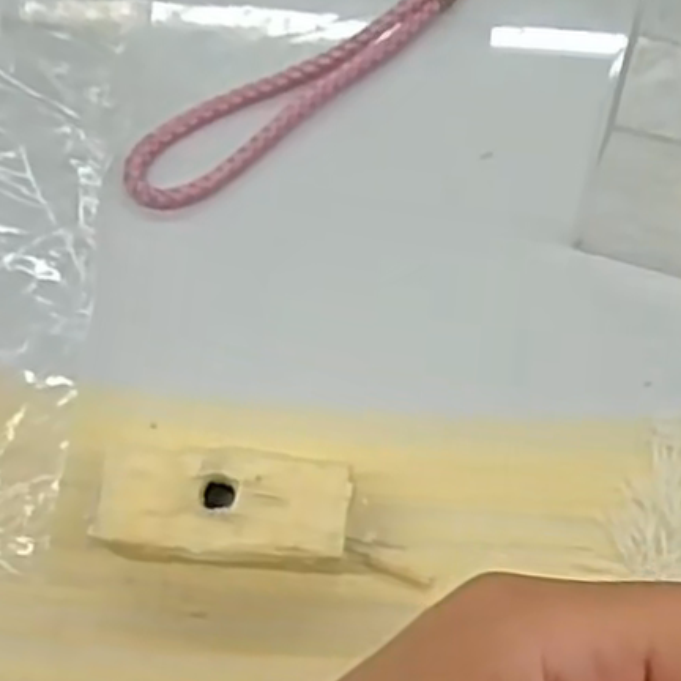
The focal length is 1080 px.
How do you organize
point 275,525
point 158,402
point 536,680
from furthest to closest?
1. point 158,402
2. point 275,525
3. point 536,680

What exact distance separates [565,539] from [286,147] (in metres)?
0.151

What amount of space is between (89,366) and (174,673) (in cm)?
8.9

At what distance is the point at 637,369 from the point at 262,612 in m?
0.134

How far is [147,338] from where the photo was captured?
12.64 inches

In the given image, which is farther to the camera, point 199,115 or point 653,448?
point 199,115

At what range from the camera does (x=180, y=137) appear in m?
0.351

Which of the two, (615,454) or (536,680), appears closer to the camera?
(536,680)

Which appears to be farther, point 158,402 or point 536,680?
point 158,402

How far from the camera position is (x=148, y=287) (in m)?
0.327

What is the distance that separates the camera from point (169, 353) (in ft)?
1.052

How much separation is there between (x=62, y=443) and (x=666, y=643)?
18.2 centimetres

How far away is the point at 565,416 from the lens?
322 mm

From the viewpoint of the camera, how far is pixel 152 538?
0.283m

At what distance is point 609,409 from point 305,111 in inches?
5.32

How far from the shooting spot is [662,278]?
33.0 cm

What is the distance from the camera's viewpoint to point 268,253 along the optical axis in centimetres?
34.0

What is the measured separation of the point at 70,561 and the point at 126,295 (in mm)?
79

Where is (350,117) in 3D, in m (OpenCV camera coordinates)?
(0.004, -0.072, 0.351)

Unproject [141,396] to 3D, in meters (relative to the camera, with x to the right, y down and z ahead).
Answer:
(-0.056, 0.016, 0.311)

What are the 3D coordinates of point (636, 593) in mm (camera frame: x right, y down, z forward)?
(49, 42, 173)

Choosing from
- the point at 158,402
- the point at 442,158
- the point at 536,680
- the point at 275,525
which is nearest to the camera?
the point at 536,680

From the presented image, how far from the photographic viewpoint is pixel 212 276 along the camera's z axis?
13.13 inches
